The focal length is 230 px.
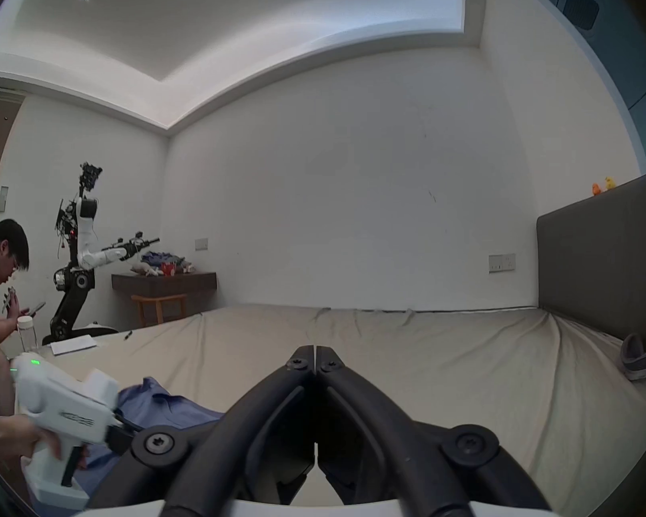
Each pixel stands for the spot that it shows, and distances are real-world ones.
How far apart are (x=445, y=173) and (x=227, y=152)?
1684mm

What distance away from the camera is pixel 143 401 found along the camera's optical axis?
34.3 centimetres

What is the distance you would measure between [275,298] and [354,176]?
3.141ft

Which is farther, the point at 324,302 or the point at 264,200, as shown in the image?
the point at 264,200

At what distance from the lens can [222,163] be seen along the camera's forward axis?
5.619 feet

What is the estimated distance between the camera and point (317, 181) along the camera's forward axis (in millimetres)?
1399

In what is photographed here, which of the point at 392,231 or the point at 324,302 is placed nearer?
the point at 392,231

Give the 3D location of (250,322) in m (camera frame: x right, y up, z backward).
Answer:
(-0.365, -0.327, -1.087)

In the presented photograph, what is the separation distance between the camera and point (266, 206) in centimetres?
153.8

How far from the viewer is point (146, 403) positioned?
0.338 metres

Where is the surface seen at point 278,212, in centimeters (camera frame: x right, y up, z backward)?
(-30.0, 31.6, -150.3)

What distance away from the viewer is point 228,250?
1673 mm

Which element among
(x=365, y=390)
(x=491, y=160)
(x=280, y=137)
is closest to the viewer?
(x=365, y=390)

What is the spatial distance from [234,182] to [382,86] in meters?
1.325

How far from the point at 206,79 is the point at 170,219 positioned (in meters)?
1.491

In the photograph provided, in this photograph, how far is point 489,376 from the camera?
0.426 metres

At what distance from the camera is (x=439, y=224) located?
113.5 centimetres

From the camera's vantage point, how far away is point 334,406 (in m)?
0.074

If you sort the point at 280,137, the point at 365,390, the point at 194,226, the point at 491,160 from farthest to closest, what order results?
the point at 194,226, the point at 280,137, the point at 491,160, the point at 365,390

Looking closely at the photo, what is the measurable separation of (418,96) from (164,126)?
8.214ft

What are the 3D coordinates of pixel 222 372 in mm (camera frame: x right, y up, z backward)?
(-284, -327, -554)

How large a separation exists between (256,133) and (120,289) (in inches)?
68.61

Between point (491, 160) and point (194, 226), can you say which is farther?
point (194, 226)
